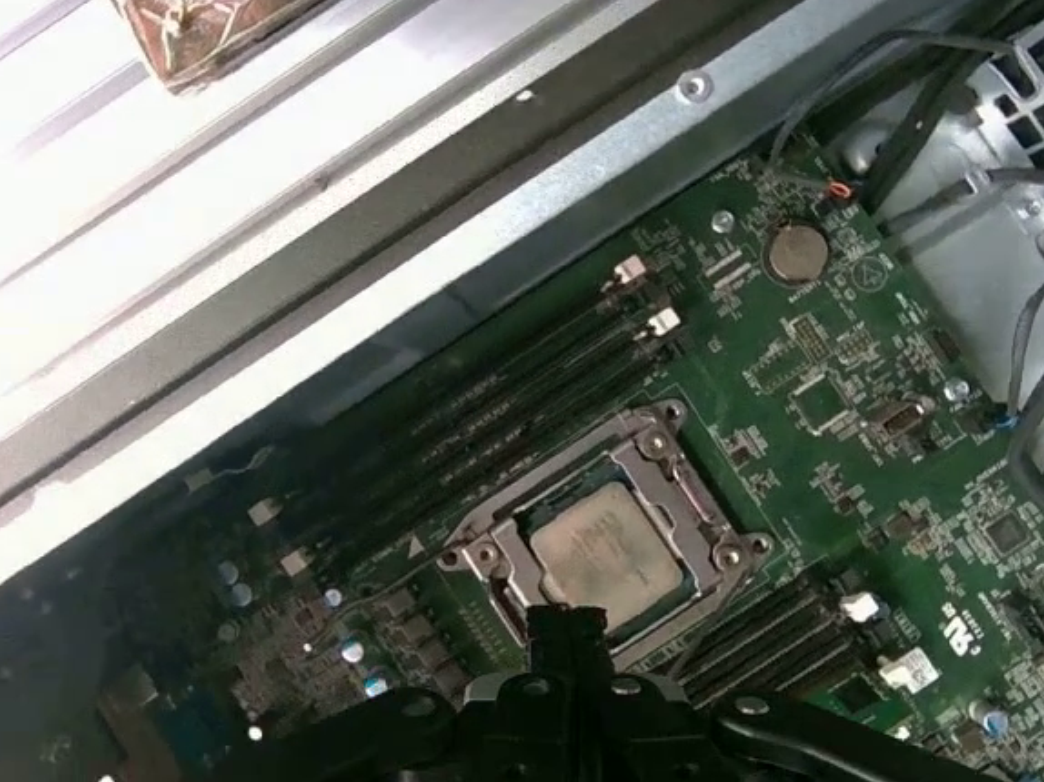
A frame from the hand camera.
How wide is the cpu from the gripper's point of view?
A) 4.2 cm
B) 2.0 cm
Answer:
A
